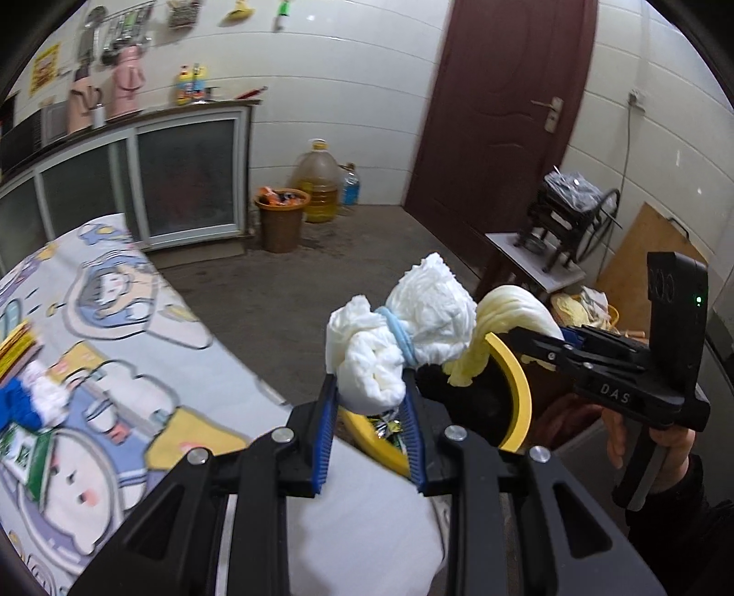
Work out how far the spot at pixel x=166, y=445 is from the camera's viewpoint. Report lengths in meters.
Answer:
0.167 m.
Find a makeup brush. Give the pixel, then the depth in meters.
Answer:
Not in the image.
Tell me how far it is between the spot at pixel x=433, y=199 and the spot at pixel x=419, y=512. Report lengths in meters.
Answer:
1.867 m.
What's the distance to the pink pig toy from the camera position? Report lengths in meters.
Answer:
Pink pig toy not found.
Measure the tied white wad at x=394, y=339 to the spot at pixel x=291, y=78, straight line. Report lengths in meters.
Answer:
1.755 m.
